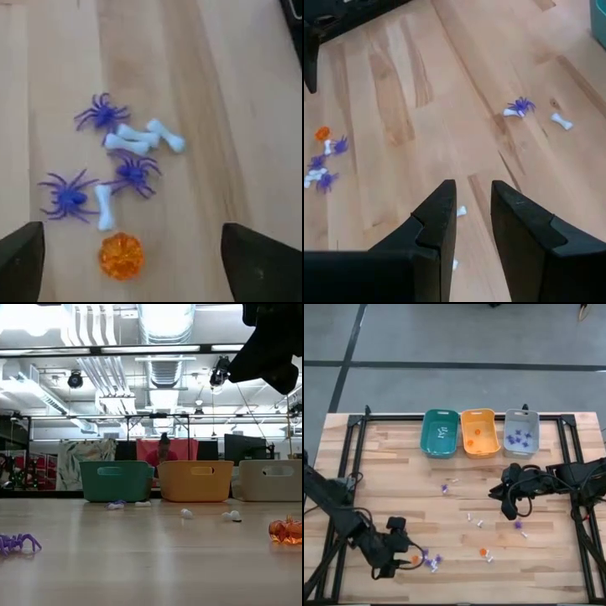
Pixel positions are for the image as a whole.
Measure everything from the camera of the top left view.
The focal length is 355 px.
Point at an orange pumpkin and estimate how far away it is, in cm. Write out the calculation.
Position in the image: (121, 256)
Edges: (114, 279), (129, 234)
Size in pixels = sqrt((129 - 114)**2 + (279 - 234)**2) = 47 px
Actual size ~ 2.4 cm
Distance from the camera = focal length * actual size / size in pixels = 355 * 2.4 / 47 = 18.1 cm
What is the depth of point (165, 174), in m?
0.20
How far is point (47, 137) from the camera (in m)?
0.20
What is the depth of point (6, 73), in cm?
21.1
